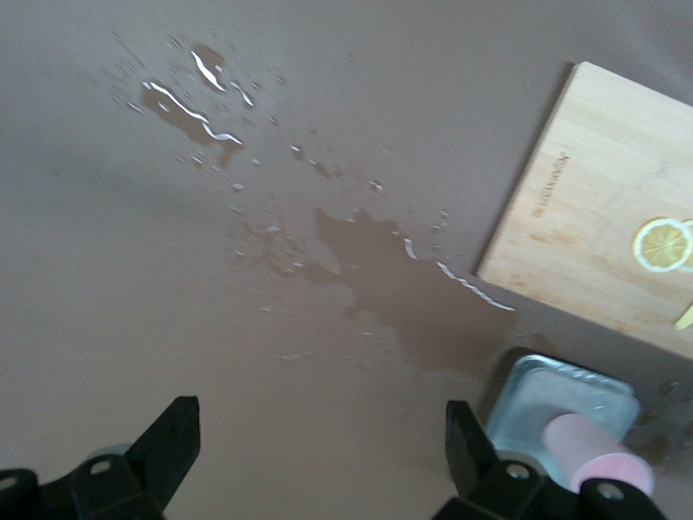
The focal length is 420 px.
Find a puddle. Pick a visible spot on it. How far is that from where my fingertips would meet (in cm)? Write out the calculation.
Where the fingertips would meet: pixel (323, 423), depth: about 16.4 cm
Puddle: pixel (453, 329), depth: about 49.4 cm
Ahead = object depth - fingertip depth = 49.4 - 16.4 = 33.0 cm
Right of the fingertips: about 13.2 cm
Down from the fingertips: about 1.5 cm
Total distance = sqrt(ahead^2 + right^2 + down^2) = sqrt(33.0^2 + 13.2^2 + 1.5^2) = 35.6 cm
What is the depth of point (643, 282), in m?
0.463
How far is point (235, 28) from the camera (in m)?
0.420
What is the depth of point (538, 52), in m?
0.424
